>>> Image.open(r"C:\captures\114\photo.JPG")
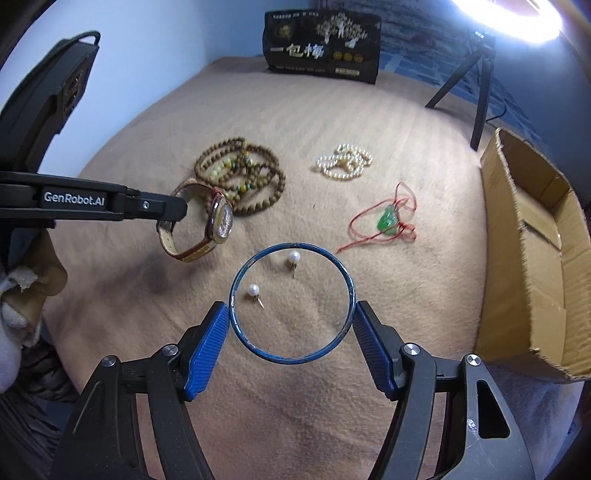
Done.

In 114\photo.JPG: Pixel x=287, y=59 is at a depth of 14 in.
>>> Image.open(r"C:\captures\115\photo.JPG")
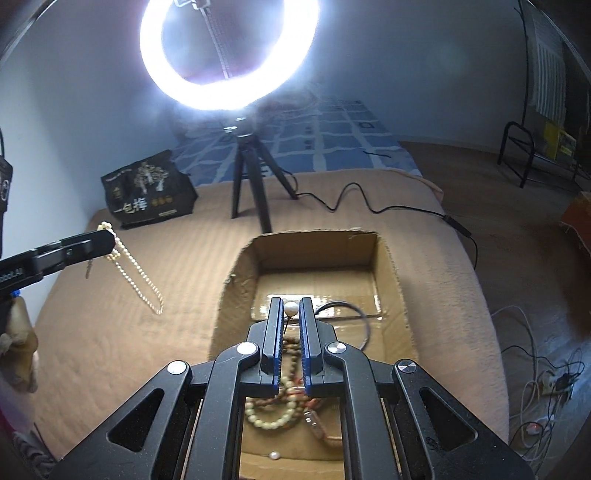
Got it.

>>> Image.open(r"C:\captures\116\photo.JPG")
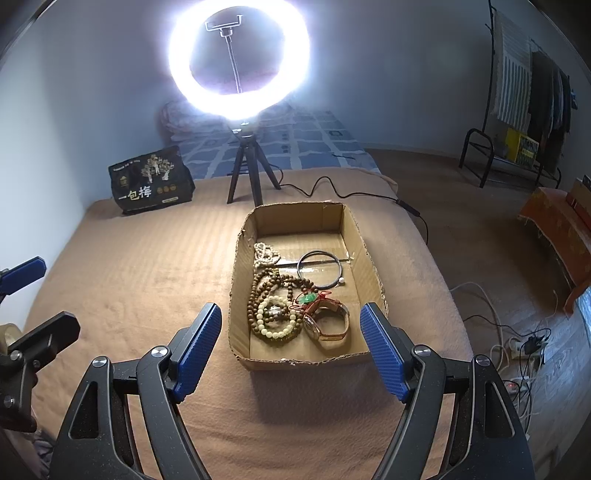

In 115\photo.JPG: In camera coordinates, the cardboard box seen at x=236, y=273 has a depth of 10 in.
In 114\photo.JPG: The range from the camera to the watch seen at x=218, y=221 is 6 in.
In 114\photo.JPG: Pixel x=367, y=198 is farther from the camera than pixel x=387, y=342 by 5 in.
